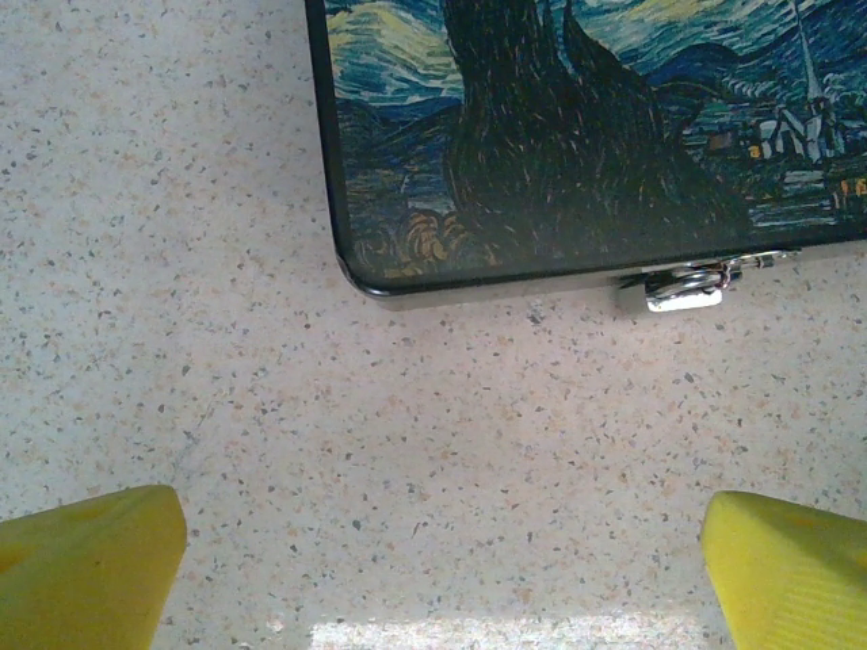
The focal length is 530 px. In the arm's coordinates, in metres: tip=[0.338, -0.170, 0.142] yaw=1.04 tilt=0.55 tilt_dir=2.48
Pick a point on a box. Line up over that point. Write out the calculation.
Box: at (542, 149)
Going straight down, the gripper lands at: (418, 428)
Error right in the image ≈ 0.031 m
Error up in the image ≈ 0.085 m
Image right, in the arm's axes = (cos(yaw), sin(yaw)) = (cos(1.04), sin(1.04)) = (0.506, 0.862)
Image up, in the arm's axes = (-sin(yaw), cos(yaw)) = (-0.862, 0.506)
Move = error right × image right + error up × image up = 0.031 × (0.506, 0.862) + 0.085 × (-0.862, 0.506) = (-0.058, 0.070) m
Target = tip + move = (0.338, -0.170) + (-0.058, 0.070) = (0.280, -0.100) m
Length of the move = √((-0.058)² + 0.070²) = 0.091 m
Lined up before moving (within 0.02 m)? 0.091 ≥ 0.02, so no
